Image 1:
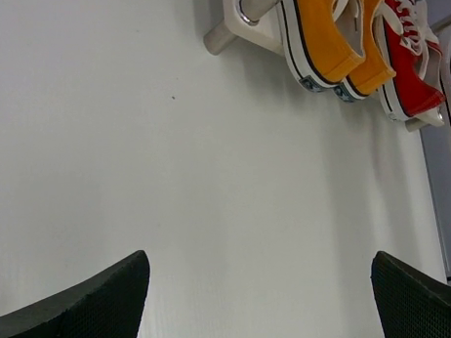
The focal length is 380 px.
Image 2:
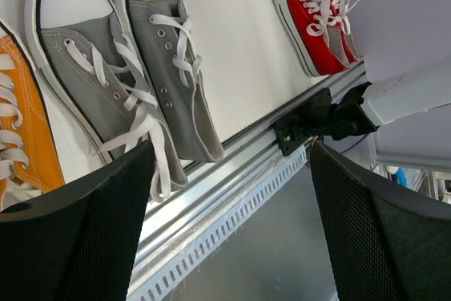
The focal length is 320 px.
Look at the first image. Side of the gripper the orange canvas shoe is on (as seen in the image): right
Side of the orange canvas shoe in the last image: left.
